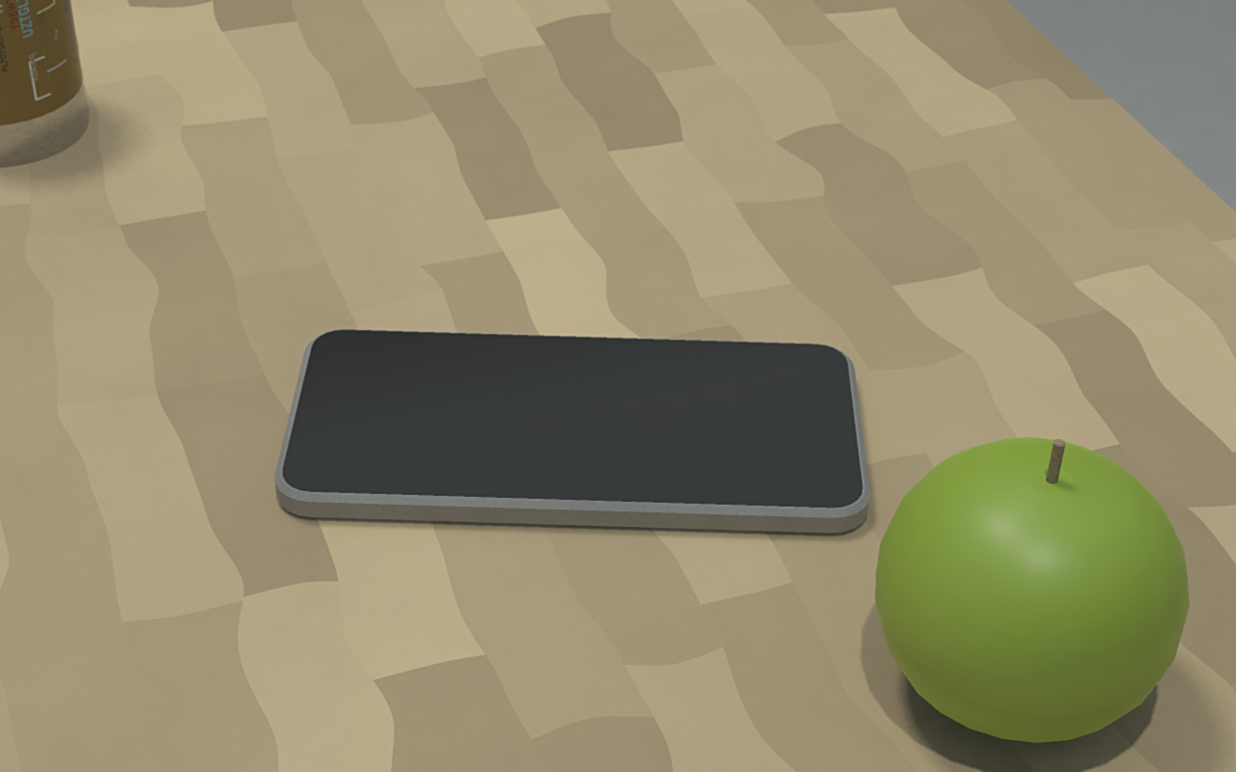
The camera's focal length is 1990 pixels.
Q: Which is more close to camera, the phone near column 575, row 432 or the spot at column 971, row 727?
A. the spot at column 971, row 727
B. the phone near column 575, row 432
A: A
Q: Depth of the spot at column 1026, row 598 from the viewer?
A. 406 millimeters
B. 213 millimeters
A: A
Q: What's the distance from my viewpoint to the spot at column 1215, row 242?
A. 608 millimeters
B. 422 millimeters
A: A
